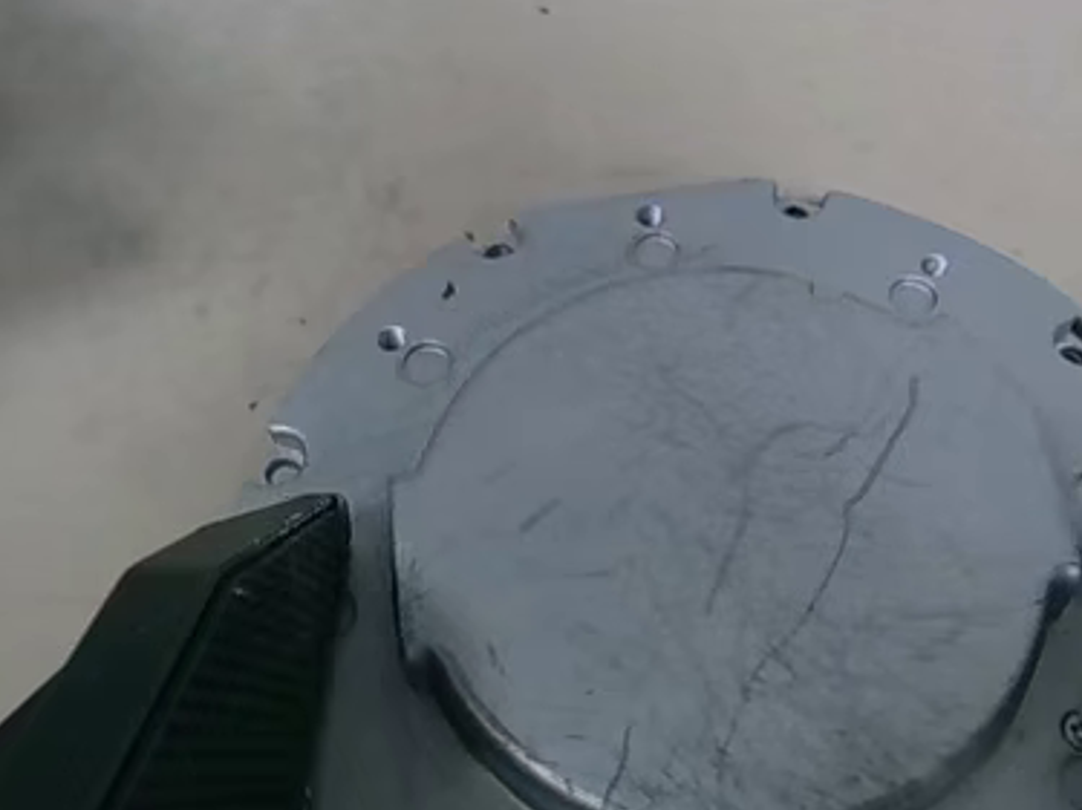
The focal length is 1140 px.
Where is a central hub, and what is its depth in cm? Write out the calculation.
Pixel: (737, 528)
Edges: (514, 334), (956, 777)
Size in pixels = √((956 − 514)² + (777 − 334)²) = 626 px
Real size ≈ 5.4 cm
Depth = focal length × real size ÷ size in pixels = 1140 × 5.4 ÷ 626 = 9.8 cm
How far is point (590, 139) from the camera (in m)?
0.180
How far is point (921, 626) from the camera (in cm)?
9.0
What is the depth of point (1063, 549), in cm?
9.3
